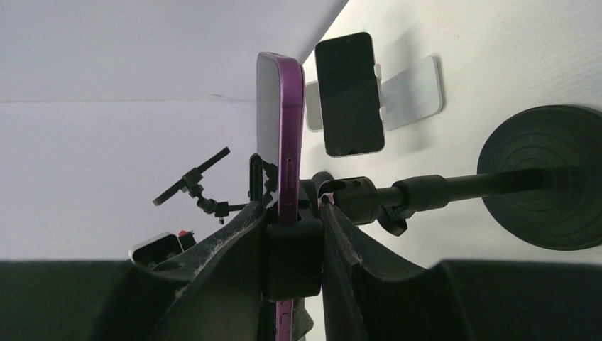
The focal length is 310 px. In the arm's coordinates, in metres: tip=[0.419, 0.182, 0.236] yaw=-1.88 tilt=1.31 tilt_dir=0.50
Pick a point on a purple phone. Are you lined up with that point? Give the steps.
Purple phone: pixel (281, 78)
Spot straight below the gripper: (560, 182)
Offset right in the picture ≈ 0.031 m (measured in the arm's xy plane; from this camera angle, the point appears left of the landing spot)
Offset up in the picture ≈ 0.055 m
Picture right, in the arm's axes = (cos(yaw), sin(yaw)) = (cos(-1.88), sin(-1.88)) = (-0.304, -0.953)
Picture up, in the arm's axes = (-sin(yaw), cos(yaw)) = (0.953, -0.304)
Move = offset right · picture right + offset up · picture up = 0.031 · (-0.304, -0.953) + 0.055 · (0.953, -0.304) = (0.043, -0.046) m
Target = tip + move = (0.419, 0.182) + (0.043, -0.046) = (0.462, 0.136) m
Distance to move = √(0.043² + (-0.046)²) = 0.063 m
Lined up (within 0.02 m)? 0.063 ≥ 0.02, so no
